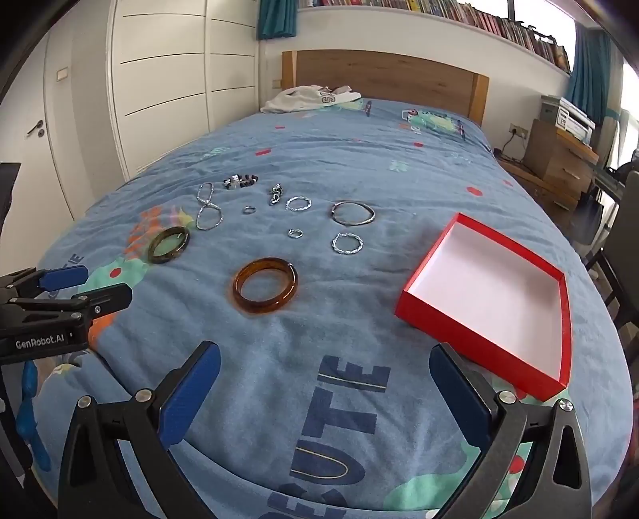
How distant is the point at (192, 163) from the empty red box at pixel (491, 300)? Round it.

75 centimeters

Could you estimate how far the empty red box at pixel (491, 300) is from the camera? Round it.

25 centimeters

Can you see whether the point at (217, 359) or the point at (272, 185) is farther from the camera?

the point at (272, 185)

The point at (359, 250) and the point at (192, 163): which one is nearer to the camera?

the point at (359, 250)

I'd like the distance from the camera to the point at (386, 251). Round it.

30 centimeters

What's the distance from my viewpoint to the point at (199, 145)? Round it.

74 centimeters

